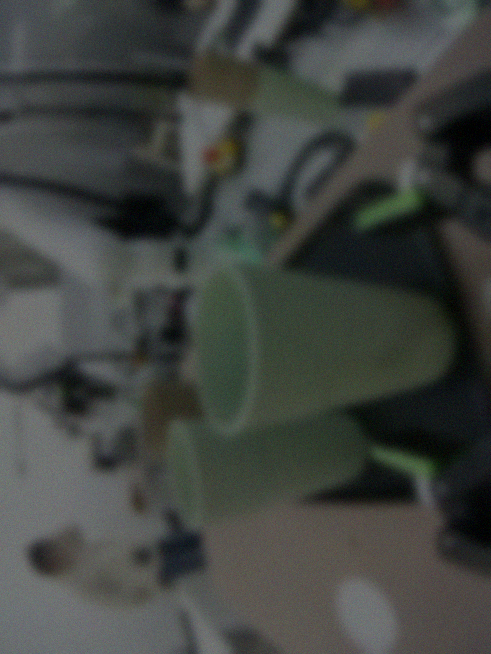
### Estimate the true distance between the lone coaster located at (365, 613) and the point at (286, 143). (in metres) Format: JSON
{"value_m": 0.783}

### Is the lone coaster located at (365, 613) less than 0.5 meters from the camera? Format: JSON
{"value": true}

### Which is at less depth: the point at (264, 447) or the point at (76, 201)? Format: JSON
{"value": "point at (264, 447)"}

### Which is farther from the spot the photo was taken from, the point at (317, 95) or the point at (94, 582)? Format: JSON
{"value": "point at (94, 582)"}

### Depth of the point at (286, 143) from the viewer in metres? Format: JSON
{"value_m": 0.691}

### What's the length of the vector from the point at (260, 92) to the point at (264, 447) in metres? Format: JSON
{"value_m": 0.470}

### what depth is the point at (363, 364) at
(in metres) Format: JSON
{"value_m": 0.180}

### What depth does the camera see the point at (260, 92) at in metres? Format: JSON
{"value_m": 0.459}

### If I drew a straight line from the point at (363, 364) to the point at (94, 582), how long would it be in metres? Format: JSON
{"value_m": 2.052}

